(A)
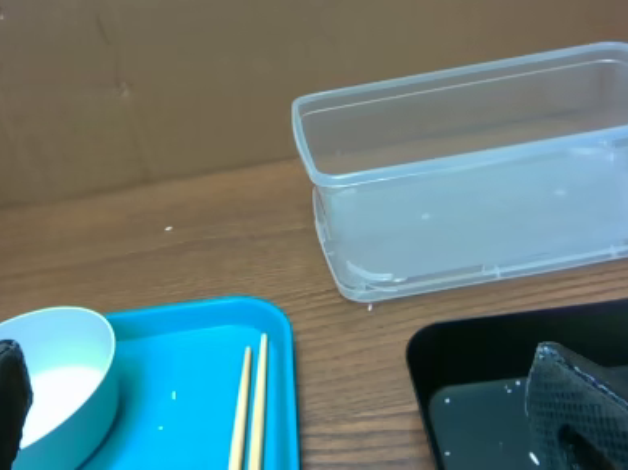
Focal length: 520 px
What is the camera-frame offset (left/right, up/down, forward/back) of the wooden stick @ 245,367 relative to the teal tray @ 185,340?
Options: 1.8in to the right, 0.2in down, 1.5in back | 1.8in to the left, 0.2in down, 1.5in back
1.8in to the right, 0.2in down, 1.5in back
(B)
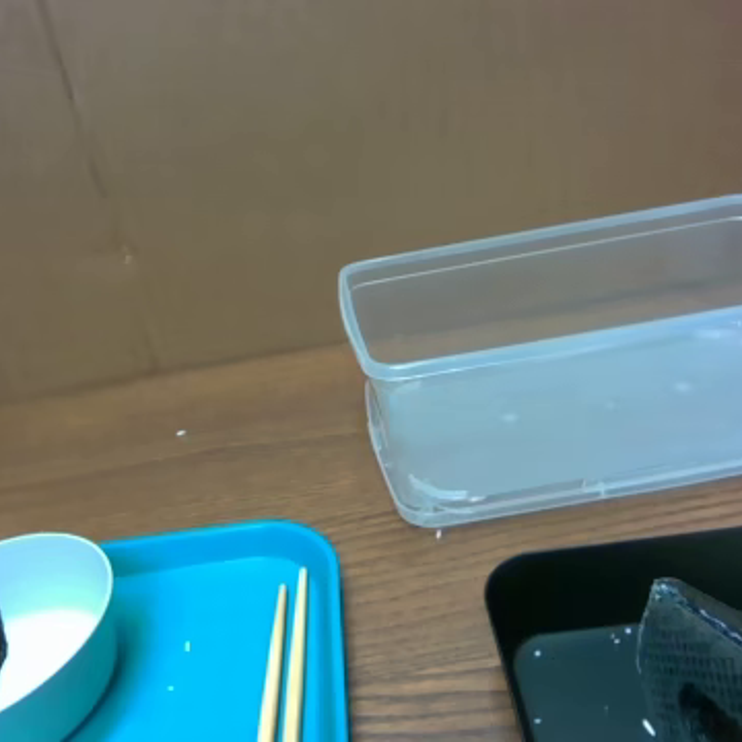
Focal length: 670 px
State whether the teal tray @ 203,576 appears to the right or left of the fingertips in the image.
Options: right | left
left
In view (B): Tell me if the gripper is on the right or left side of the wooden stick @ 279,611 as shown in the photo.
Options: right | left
right
